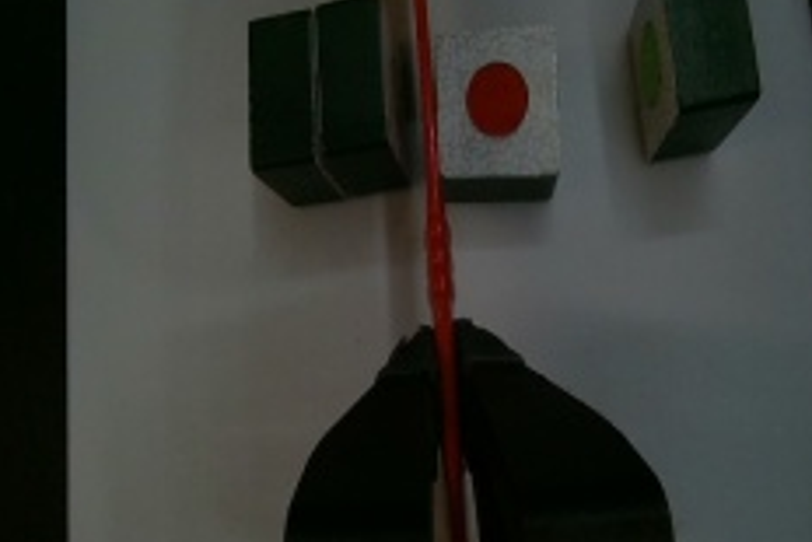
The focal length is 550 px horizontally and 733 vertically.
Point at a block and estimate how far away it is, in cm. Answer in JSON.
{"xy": [691, 50], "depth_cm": 14.4}
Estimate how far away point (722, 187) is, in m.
0.173
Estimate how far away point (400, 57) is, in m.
0.193
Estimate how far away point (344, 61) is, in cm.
15.6
